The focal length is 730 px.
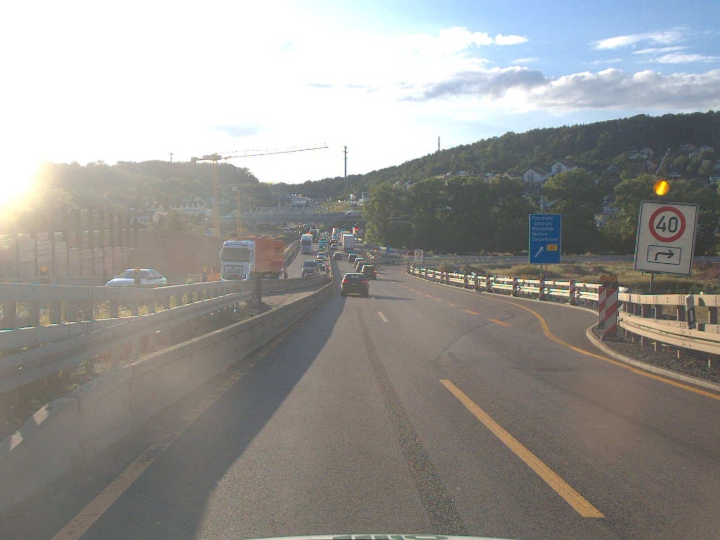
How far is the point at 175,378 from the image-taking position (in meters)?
8.44

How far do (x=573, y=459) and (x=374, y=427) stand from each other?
2087 mm

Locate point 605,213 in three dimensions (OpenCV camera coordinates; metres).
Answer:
(5.91, -1.30, 17.58)

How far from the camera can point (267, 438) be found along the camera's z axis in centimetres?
688

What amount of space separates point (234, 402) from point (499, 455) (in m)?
3.63

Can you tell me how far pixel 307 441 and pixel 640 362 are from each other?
826 cm

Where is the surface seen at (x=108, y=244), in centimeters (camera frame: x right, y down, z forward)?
(-2763, -269, 7943)

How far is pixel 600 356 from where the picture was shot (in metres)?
14.6

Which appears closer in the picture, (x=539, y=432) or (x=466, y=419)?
(x=539, y=432)

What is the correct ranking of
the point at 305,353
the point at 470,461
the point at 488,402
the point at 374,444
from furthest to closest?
the point at 305,353, the point at 488,402, the point at 374,444, the point at 470,461

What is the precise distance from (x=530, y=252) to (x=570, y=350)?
30678 mm

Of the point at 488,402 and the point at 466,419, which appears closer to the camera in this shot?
the point at 466,419

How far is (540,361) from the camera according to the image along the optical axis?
1355 cm

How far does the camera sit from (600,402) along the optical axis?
9322 millimetres

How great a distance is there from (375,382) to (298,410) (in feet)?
7.72

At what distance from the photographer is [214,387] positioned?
9844 millimetres

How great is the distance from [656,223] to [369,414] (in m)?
11.6

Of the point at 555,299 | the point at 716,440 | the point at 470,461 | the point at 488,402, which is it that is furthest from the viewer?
the point at 555,299

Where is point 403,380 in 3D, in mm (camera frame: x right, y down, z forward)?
(647, 1577, 10870)

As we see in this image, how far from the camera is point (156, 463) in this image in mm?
5814

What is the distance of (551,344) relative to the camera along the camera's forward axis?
17.1 meters

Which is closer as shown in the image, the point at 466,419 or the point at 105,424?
the point at 105,424

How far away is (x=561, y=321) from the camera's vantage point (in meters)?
25.9
